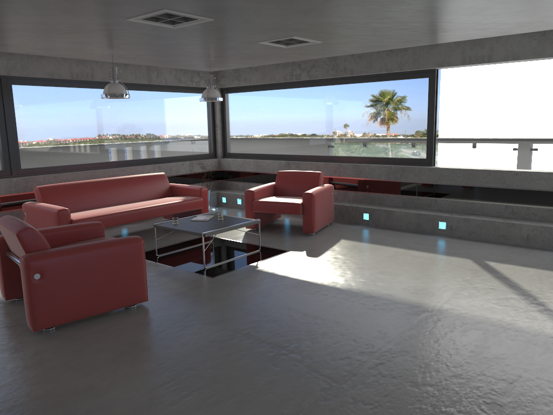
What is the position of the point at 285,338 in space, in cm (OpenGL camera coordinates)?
(7, -104, -381)

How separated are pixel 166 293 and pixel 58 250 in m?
1.24

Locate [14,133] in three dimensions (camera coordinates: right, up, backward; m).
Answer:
(-3.95, 1.11, -7.22)

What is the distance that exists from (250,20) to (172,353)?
9.92 feet

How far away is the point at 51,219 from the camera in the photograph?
6179mm

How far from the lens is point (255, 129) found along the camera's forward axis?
989cm

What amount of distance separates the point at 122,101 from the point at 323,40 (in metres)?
4.47

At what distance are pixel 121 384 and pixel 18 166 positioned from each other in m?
5.36

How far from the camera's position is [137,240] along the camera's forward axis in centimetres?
443

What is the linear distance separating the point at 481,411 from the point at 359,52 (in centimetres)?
516

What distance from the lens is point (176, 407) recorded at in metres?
2.90

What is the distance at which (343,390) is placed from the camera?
9.99ft

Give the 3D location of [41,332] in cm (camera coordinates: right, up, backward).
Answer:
(-197, -105, -401)

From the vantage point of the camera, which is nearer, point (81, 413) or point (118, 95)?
point (81, 413)

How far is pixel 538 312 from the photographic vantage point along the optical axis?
421 centimetres

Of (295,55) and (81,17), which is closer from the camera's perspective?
(81,17)

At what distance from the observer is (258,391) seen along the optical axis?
3.06 m

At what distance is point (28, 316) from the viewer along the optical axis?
155 inches

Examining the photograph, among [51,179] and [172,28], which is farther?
[51,179]

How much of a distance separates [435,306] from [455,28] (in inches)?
116

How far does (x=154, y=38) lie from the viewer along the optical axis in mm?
5308

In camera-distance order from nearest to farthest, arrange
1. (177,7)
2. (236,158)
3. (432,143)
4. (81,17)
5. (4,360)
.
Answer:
1. (4,360)
2. (177,7)
3. (81,17)
4. (432,143)
5. (236,158)

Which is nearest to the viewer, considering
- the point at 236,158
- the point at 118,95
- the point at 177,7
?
the point at 177,7
